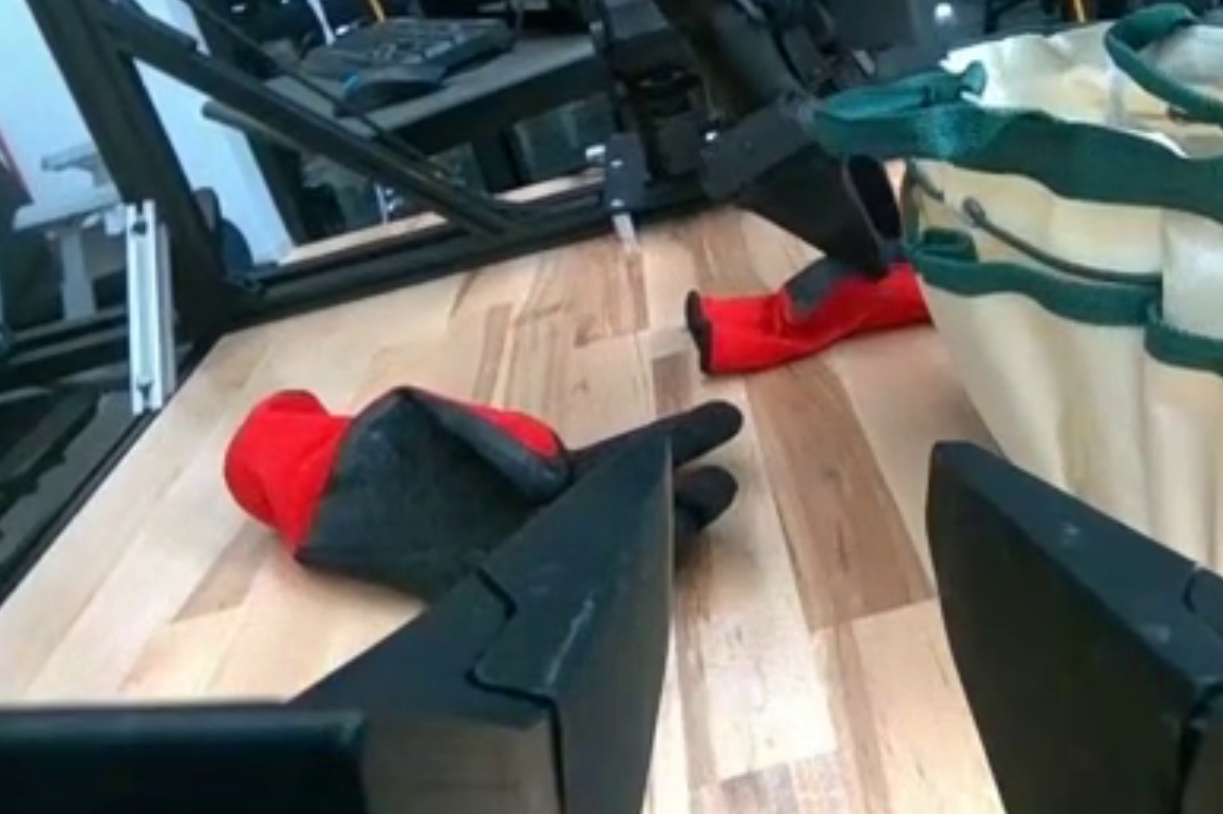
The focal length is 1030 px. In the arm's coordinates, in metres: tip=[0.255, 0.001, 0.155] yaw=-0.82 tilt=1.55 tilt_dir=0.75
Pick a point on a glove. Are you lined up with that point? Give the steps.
Glove: at (831, 305)
Spot straight below the gripper: below the image
Error right in the image: about 0.015 m
Error up in the image: about 0.372 m
Image right, in the arm's axes = (cos(yaw), sin(yaw)) = (cos(-0.82), sin(-0.82)) = (0.682, -0.731)
Image up, in the arm's axes = (-sin(yaw), cos(yaw)) = (0.731, 0.682)
Move = error right * image right + error up * image up = 0.015 * (0.682, -0.731) + 0.372 * (0.731, 0.682) = (0.282, 0.243) m
New position = tip + move = (0.255, 0.001) + (0.282, 0.243) = (0.537, 0.244) m
Length of the move = sqrt(0.282^2 + 0.243^2) = 0.372 m
Lined up (within 0.02 m)? 0.372 >= 0.02, so no
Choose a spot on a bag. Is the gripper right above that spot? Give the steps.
Bag: at (1183, 239)
Spot straight below the gripper: below the image
Error right in the image: about 0.091 m
Error up in the image: about 0.128 m
Image right, in the arm's axes = (cos(yaw), sin(yaw)) = (cos(-0.82), sin(-0.82)) = (0.682, -0.731)
Image up, in the arm's axes = (-sin(yaw), cos(yaw)) = (0.731, 0.682)
Move = error right * image right + error up * image up = 0.091 * (0.682, -0.731) + 0.128 * (0.731, 0.682) = (0.156, 0.021) m
New position = tip + move = (0.255, 0.001) + (0.156, 0.021) = (0.411, 0.022) m
Length of the move = sqrt(0.156^2 + 0.021^2) = 0.157 m
Lined up (within 0.02 m)? 0.157 >= 0.02, so no
